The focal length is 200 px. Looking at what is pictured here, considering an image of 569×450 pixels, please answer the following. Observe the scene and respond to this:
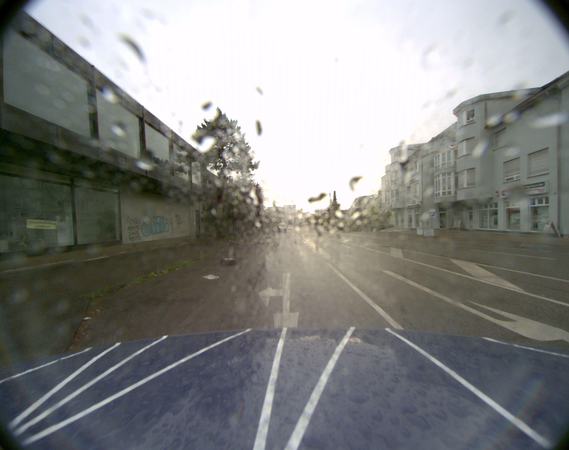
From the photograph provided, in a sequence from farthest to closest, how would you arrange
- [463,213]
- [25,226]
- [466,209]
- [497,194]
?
[463,213] → [466,209] → [497,194] → [25,226]

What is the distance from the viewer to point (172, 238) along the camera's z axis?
47.7 feet

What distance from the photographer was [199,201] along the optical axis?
16986mm

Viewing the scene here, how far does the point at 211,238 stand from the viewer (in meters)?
16.6

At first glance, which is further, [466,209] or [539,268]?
[466,209]

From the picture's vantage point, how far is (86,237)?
9926 mm

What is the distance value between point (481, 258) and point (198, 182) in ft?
61.9

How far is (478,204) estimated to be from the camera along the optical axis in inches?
766

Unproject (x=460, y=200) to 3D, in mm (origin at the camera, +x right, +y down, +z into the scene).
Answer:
(16976, -2627, 19389)

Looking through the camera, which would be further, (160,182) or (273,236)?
(273,236)

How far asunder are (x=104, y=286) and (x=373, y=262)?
888cm

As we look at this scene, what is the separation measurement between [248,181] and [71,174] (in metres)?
28.1

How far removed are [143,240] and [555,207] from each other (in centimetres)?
2575

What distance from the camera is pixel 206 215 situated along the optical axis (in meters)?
19.8

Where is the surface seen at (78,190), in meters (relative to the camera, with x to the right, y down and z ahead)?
(-8.24, -1.46, 7.96)

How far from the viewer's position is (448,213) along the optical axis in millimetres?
23000

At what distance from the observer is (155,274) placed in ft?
20.6

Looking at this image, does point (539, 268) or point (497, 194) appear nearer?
point (539, 268)

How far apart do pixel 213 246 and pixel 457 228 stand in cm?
2627

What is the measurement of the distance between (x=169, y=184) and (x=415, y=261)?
13.3 metres

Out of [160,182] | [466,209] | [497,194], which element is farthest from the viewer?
[466,209]

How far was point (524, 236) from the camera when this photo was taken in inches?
571

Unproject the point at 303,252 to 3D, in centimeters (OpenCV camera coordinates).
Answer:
(109, 151, 1197)
